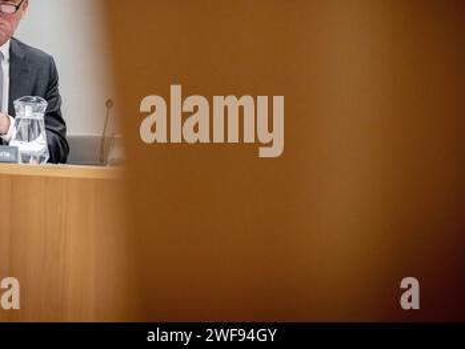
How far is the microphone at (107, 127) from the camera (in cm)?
597.7
